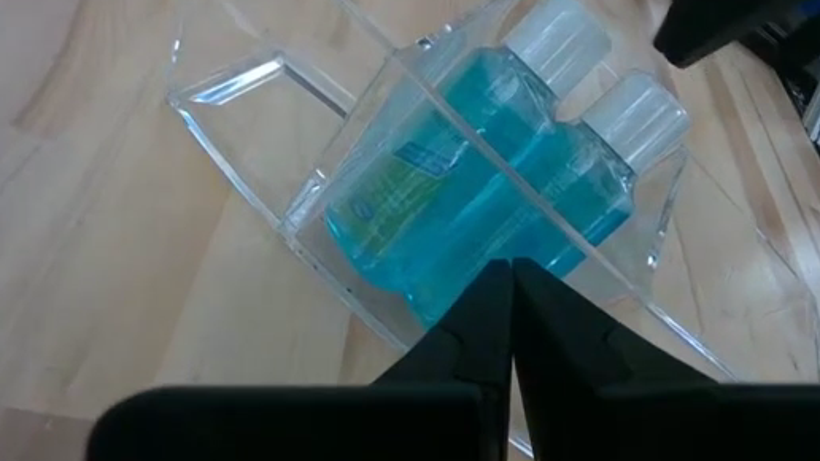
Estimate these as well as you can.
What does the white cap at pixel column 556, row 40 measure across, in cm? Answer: 2.2 cm
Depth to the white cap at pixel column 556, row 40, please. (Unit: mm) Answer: 129 mm
